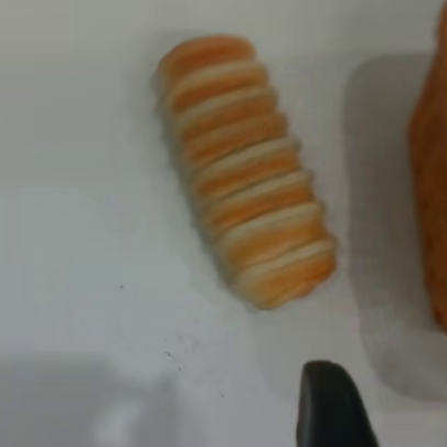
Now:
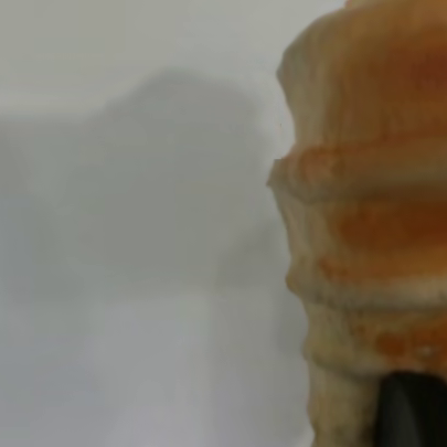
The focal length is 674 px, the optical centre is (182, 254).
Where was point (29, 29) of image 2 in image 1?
out of view
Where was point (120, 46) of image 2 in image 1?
out of view
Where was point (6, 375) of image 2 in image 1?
[115, 119]
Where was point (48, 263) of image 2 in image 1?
[139, 61]
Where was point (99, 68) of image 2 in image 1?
out of view
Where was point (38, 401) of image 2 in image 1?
[133, 135]
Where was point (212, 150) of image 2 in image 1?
[231, 11]
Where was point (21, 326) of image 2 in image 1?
[124, 93]
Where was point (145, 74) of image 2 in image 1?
out of view
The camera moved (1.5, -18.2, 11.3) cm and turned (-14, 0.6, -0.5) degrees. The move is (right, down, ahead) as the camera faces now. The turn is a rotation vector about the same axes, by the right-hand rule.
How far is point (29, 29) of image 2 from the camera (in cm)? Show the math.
Same point in image 1: out of view, so can't triangulate
Depth ≈ 19.4 cm
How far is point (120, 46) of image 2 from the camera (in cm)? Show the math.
Same point in image 1: out of view, so can't triangulate
Depth ≈ 20.0 cm
